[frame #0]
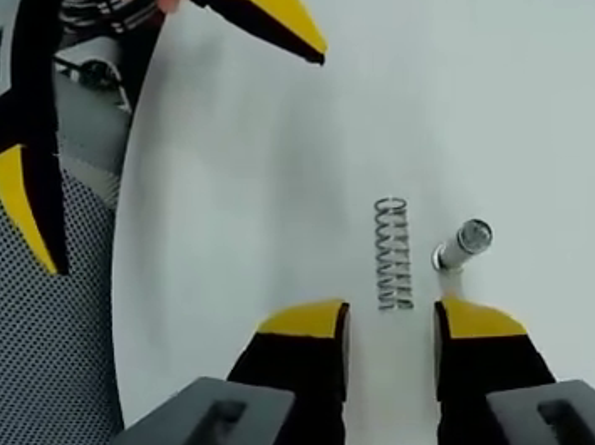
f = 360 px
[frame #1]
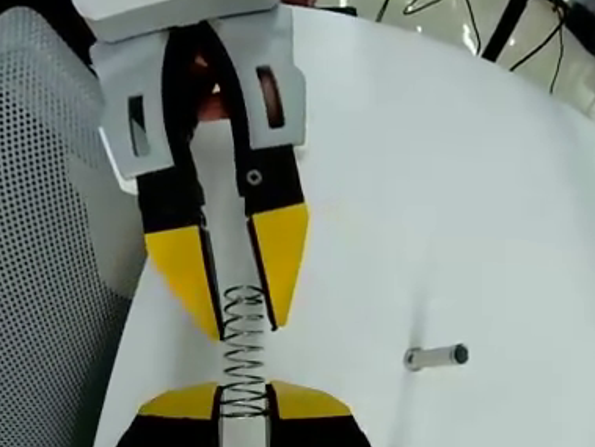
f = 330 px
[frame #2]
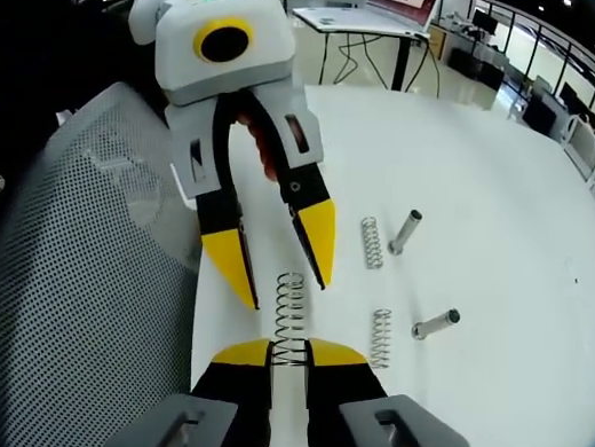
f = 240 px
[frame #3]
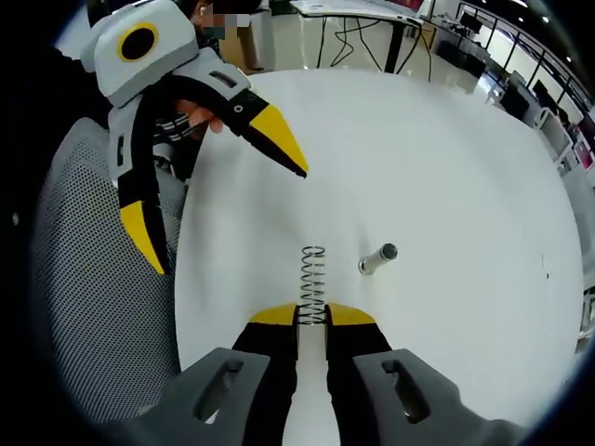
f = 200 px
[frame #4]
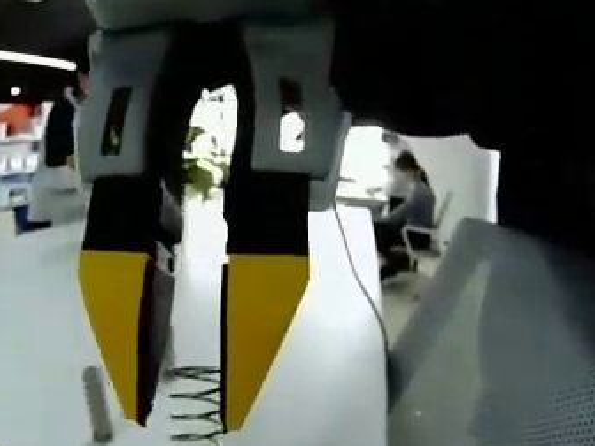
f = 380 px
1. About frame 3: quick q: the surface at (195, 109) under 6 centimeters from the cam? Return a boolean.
False
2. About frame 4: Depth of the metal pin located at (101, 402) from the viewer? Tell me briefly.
Its depth is about 20.1 centimeters.
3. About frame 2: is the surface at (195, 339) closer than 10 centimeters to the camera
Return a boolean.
False
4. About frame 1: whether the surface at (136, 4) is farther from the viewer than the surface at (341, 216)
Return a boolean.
False
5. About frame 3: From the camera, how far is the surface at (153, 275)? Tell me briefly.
The camera is 16.6 centimeters from the surface at (153, 275).
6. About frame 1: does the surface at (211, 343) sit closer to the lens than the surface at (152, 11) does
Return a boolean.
False
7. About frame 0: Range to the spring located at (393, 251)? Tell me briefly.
Its depth is about 16.5 centimeters.
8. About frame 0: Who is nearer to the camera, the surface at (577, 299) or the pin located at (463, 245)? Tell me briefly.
Should be the pin located at (463, 245).
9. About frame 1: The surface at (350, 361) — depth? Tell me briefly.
I'd estimate 20.1 centimeters.
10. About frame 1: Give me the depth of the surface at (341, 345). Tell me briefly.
About 20.4 centimeters.
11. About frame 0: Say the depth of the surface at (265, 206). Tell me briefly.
Its depth is about 18.8 centimeters.
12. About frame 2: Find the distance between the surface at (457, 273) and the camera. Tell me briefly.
It's 21.6 centimeters away.
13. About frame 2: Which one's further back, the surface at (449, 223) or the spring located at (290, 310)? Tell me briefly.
The surface at (449, 223) is further away.
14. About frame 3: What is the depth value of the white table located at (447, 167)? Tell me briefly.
Roughly 21.8 centimeters.
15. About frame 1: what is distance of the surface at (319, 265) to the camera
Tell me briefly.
About 22.6 centimeters from the camera.
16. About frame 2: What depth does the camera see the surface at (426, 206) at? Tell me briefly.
It's roughly 26.8 centimeters from the lens.
